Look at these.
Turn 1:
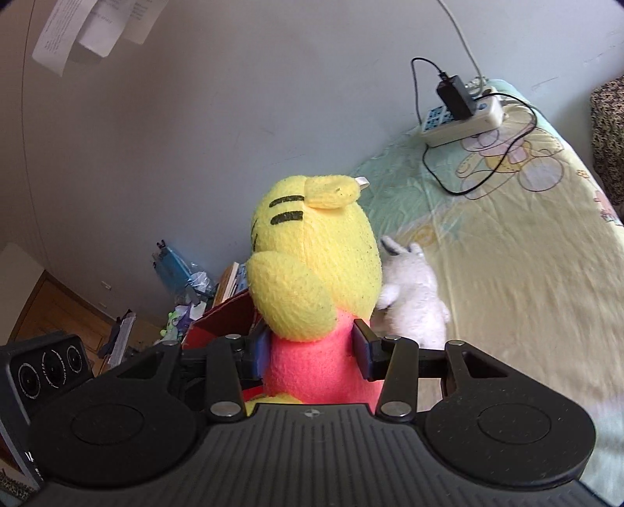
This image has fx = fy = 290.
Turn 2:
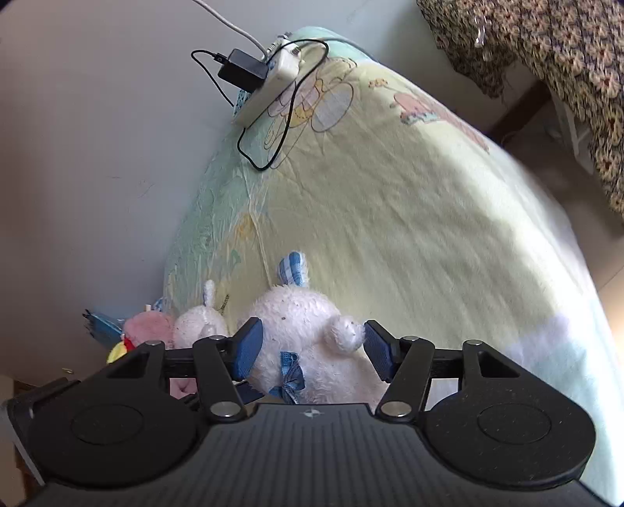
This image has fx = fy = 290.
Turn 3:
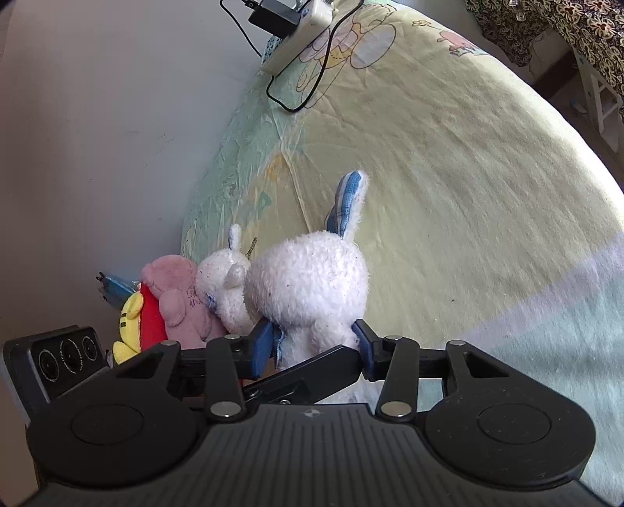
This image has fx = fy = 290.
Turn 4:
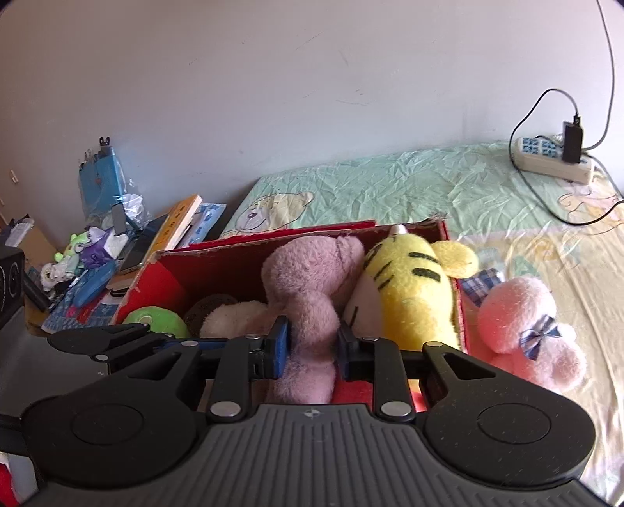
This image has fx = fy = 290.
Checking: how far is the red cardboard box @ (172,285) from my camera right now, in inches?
12.2 in
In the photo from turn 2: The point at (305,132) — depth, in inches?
12.1 in
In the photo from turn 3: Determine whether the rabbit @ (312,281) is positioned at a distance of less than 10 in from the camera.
Yes
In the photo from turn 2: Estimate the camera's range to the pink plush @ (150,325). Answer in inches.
11.9 in
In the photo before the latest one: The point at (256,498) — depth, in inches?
1.3 in
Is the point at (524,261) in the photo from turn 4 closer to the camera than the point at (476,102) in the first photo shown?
Yes
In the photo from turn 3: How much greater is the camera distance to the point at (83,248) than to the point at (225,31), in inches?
15.5 in
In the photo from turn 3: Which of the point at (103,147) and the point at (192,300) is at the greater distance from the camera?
The point at (103,147)
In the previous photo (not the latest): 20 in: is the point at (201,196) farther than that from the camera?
Yes
